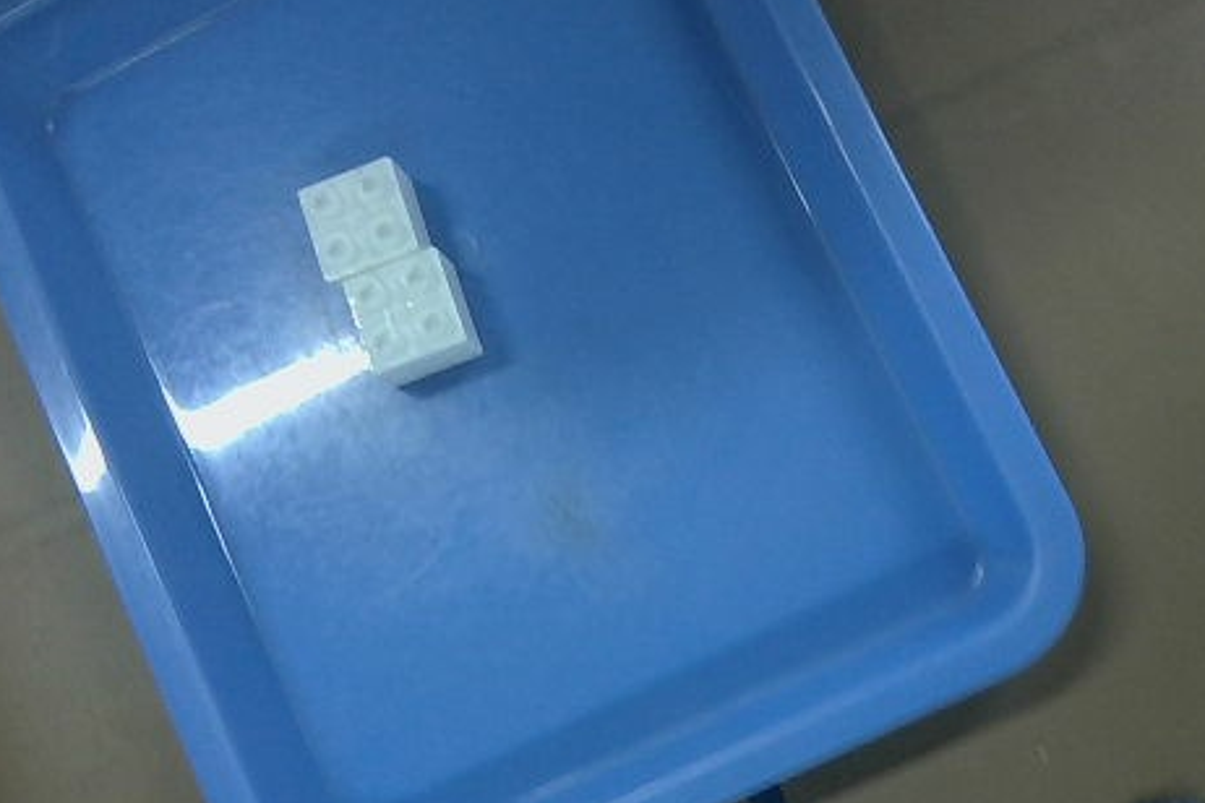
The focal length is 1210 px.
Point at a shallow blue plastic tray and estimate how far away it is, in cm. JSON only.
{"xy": [502, 616], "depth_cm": 38.6}
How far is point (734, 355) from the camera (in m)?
0.385
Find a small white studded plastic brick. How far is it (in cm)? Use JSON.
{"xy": [363, 212], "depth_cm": 38.0}
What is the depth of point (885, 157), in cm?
35.3
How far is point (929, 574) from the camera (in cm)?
37.3
